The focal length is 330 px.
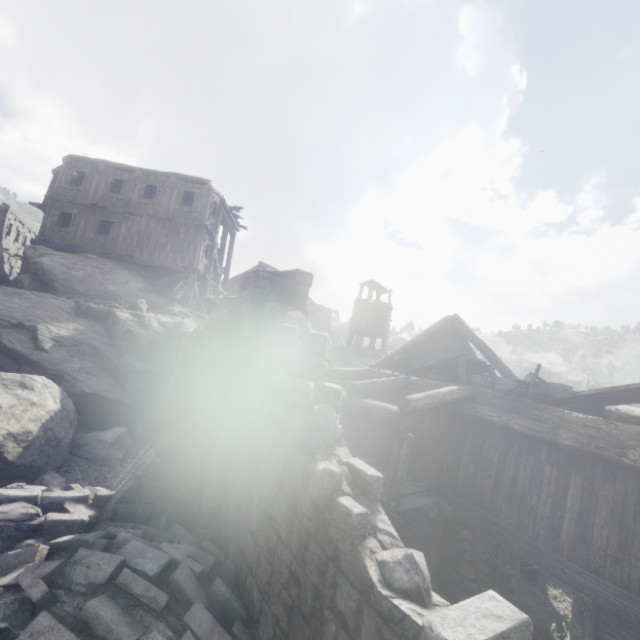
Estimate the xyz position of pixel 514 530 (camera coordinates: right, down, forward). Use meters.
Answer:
(4.36, 4.74, 7.34)

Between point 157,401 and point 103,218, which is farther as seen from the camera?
point 103,218

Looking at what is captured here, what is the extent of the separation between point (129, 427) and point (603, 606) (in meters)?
14.1

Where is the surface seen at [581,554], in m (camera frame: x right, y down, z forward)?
(5.11, 4.57, 6.36)

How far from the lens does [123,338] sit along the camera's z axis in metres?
12.6

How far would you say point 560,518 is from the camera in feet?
22.2

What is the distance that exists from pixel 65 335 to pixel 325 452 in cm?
1211

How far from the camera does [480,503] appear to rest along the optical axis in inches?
319

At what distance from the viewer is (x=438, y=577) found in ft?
27.8

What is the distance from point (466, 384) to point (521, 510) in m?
3.60

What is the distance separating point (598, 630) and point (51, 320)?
17334 mm

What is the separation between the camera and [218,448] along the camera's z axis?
20.5 ft

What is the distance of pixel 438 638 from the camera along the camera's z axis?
7.23ft

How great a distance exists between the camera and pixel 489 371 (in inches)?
414

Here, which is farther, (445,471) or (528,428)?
(445,471)

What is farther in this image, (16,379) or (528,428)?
(16,379)

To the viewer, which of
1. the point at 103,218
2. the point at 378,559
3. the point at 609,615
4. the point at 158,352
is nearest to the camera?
the point at 378,559

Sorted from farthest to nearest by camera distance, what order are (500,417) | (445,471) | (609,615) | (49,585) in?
(445,471) → (500,417) → (609,615) → (49,585)

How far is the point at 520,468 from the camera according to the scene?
7589 mm

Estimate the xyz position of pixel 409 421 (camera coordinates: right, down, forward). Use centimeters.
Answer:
(221, 252, 808)

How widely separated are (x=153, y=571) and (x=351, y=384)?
21.3 feet

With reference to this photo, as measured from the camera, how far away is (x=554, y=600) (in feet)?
29.7

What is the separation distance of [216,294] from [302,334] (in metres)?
20.2
